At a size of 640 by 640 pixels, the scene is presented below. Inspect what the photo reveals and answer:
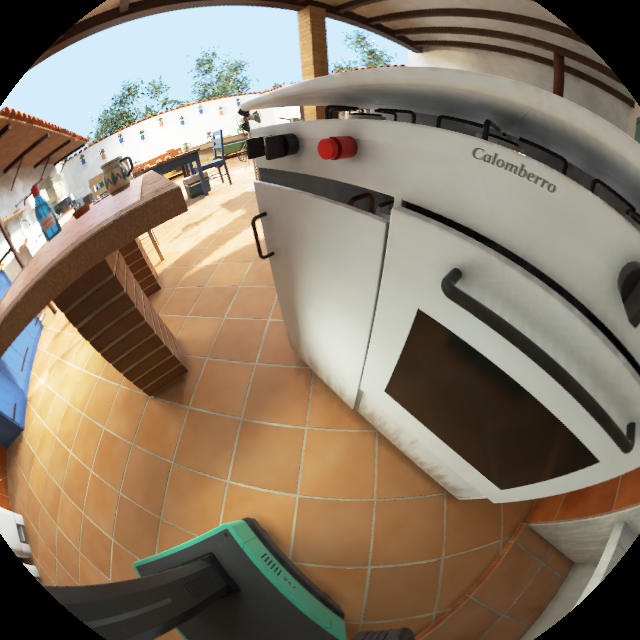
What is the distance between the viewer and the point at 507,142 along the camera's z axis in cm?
17.4

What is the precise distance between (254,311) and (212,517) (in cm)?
94.1

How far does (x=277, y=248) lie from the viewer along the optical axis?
1.744 ft

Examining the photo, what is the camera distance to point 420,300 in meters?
0.27

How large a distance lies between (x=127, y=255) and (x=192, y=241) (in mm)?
784

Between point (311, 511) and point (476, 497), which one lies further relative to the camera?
point (311, 511)

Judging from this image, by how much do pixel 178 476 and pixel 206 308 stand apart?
0.86m

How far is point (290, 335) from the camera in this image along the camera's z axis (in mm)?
829

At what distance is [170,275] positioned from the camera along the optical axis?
1438mm

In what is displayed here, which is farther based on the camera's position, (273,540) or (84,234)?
(273,540)

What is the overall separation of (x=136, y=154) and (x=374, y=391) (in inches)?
313.59

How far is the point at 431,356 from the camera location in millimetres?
307

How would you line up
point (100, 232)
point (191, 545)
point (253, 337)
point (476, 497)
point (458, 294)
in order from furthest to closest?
1. point (253, 337)
2. point (476, 497)
3. point (191, 545)
4. point (100, 232)
5. point (458, 294)

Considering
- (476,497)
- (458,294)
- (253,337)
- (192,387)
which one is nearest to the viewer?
(458,294)

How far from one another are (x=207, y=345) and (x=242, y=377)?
27.0 centimetres

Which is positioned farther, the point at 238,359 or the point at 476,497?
the point at 238,359

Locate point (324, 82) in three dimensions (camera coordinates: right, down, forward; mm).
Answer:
(5, -286, 174)

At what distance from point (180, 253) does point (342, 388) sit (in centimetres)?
173.8

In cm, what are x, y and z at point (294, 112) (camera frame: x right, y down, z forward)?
(-78.3, -637.2, 507.6)

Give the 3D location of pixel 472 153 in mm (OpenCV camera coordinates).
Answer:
(139, -152, 140)

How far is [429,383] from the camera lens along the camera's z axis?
1.114 ft

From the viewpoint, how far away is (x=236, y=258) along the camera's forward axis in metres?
1.49

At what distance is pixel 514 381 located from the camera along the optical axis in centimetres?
20.1
